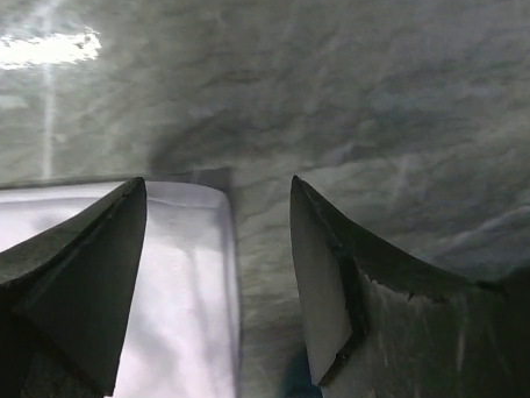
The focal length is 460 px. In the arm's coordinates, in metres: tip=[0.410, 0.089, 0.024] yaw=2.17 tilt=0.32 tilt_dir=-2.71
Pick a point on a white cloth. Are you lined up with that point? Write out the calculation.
White cloth: pixel (180, 353)
Going straight down, the gripper lands at: (215, 170)
Offset right in the image ≈ -0.020 m
Offset up in the image ≈ -0.109 m
Image right, in the arm's axes = (cos(yaw), sin(yaw)) = (cos(2.17), sin(2.17)) = (-0.564, 0.826)
Image up, in the arm's axes = (-sin(yaw), cos(yaw)) = (-0.826, -0.564)
Move = offset right · image right + offset up · image up = -0.020 · (-0.564, 0.826) + (-0.109) · (-0.826, -0.564) = (0.101, 0.045) m
New position = tip + move = (0.410, 0.089) + (0.101, 0.045) = (0.511, 0.134) m
Length of the move = √(0.101² + 0.045²) = 0.111 m
Lined up (within 0.02 m)? 0.111 ≥ 0.02, so no
